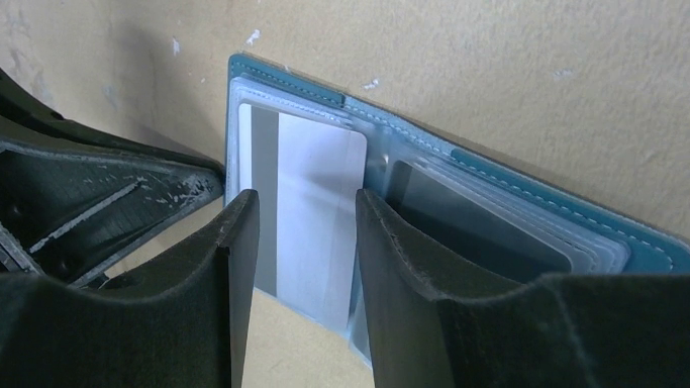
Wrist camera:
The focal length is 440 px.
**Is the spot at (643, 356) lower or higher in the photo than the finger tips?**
In the photo, the spot at (643, 356) appears lower than the finger tips.

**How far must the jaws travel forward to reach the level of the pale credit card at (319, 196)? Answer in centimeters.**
The pale credit card at (319, 196): 0.9 centimeters.

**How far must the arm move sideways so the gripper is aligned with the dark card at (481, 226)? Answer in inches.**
Estimate: 2.0 inches to the right.

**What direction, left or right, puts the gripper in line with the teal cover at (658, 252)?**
It's right for the teal cover at (658, 252).

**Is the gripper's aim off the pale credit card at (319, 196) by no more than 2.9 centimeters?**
Yes.

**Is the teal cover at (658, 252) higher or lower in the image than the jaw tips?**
The teal cover at (658, 252) is lower in the image.

